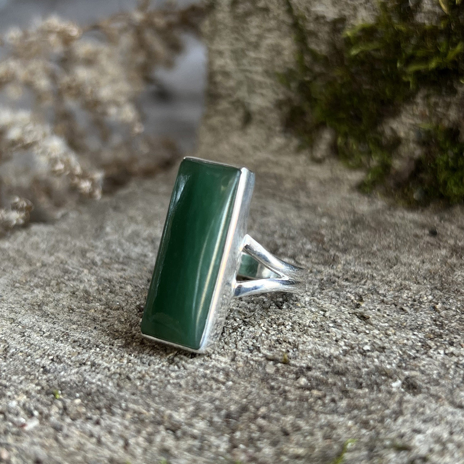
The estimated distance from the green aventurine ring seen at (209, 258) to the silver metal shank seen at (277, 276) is 18 millimetres.
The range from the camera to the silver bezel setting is 104 millimetres.
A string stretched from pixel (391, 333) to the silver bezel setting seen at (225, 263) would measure 25 millimetres.
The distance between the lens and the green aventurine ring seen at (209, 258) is 103 millimetres.
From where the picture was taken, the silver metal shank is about 118 millimetres away.
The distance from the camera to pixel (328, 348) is 105 millimetres.
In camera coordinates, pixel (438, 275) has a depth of 118 millimetres.
